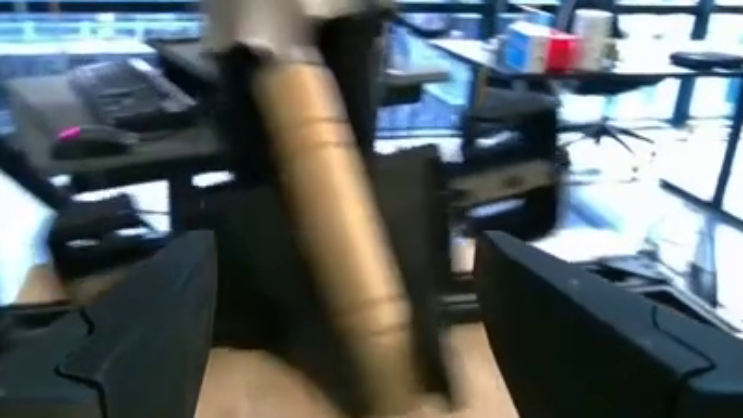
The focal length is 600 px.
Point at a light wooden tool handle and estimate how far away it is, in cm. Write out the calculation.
Location: (322, 173)
Edges: (286, 64), (402, 411)
Apparent size = √((402 - 286)² + (411 - 64)²) = 366 px
Actual size ≈ 9.5 cm
Distance = focal length × actual size / apparent size = 600 × 9.5 / 366 = 15.6 cm
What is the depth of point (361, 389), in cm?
13.9
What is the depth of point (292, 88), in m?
0.167
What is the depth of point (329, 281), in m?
0.151
